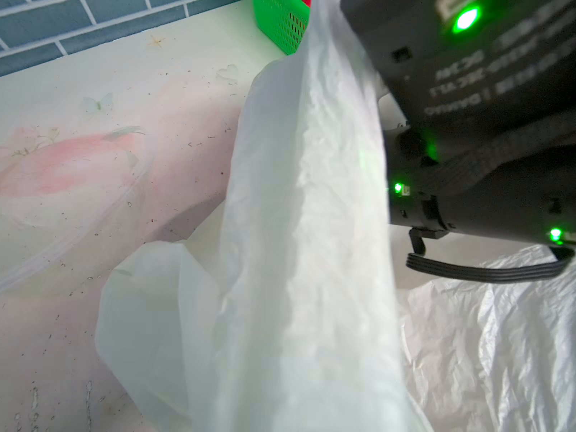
In this image, the depth of the spot at pixel x=96, y=363 is roughly 22.8 cm.
From where the picture was taken, the spot at pixel x=88, y=35 is about 41.4 cm away.
Behind the spot at pixel x=37, y=194, at a greater camera distance, sits the spot at pixel x=248, y=30, by 16.2 cm.
Seen from the camera, the spot at pixel x=134, y=223 lies at a depth of 28.9 cm.
In this photo, of the spot at pixel x=0, y=64 and the spot at pixel x=149, y=184, the one closer to the camera is the spot at pixel x=149, y=184.
The spot at pixel x=248, y=30 lies at a distance from the spot at pixel x=149, y=184 of about 32.7 cm.
The distance of the spot at pixel x=96, y=363 from the spot at pixel x=134, y=223 is about 14.0 cm.
